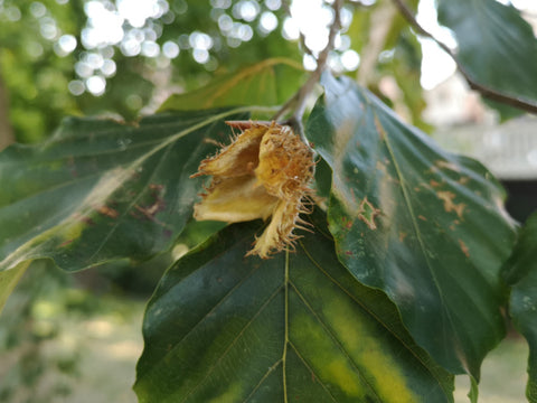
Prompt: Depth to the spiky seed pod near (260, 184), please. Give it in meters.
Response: The camera is 0.139 meters from the spiky seed pod near (260, 184).

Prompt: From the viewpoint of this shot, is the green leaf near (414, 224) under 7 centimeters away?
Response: no

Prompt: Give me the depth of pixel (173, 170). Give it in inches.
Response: Maybe 6.7 inches.

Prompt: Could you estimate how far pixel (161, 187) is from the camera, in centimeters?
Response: Around 16.6 centimeters.

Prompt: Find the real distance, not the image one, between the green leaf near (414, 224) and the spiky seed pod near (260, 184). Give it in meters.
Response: Roughly 0.032 meters in a straight line.

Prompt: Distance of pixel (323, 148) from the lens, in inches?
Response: Close to 5.2 inches.

